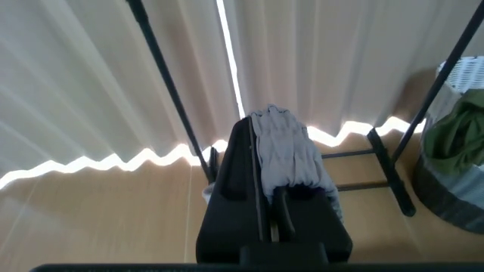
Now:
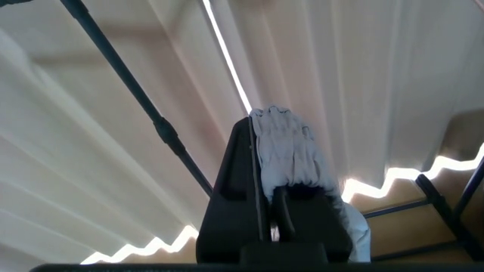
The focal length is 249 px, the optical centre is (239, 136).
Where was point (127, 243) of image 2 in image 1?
[82, 154]
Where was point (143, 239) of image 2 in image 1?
[99, 153]
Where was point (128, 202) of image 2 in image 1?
[88, 104]
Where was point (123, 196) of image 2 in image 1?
[83, 96]
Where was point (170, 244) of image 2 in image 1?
[127, 162]
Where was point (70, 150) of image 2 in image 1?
[27, 23]
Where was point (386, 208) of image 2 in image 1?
[336, 153]
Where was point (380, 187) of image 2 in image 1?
[335, 136]
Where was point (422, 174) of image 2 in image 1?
[374, 128]
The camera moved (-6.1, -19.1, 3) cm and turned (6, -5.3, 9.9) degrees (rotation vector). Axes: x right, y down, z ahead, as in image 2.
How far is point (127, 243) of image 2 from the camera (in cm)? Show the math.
In image 1: (82, 154)
Lens distortion: small
Corrected for the turn = (82, 154) rotated by (-6, 5.3, -9.9) degrees = (117, 203)
Shift in y = 203 − 243 = -40 px
Pixels from centre = 203 − 136 = 67 px
Depth = (focal length × move down − pixels from centre × move ahead) ÷ shift = (249 × (-19.1) − 67 × 3) ÷ (-40) = (-4755.9 − 201) ÷ (-40) = -4956.9 ÷ (-40) = 123.9 cm
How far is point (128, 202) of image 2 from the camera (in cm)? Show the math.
In image 1: (88, 104)
Lens distortion: small
Corrected for the turn = (88, 104) rotated by (-6, 5.3, -9.9) degrees = (117, 154)
Shift in y = 154 − 202 = -48 px
Pixels from centre = 154 − 136 = 18 px
Depth = (focal length × move down − pixels from centre × move ahead) ÷ shift = (249 × (-19.1) − 18 × 3) ÷ (-48) = (-4755.9 − 54) ÷ (-48) = -4809.9 ÷ (-48) = 100.2 cm
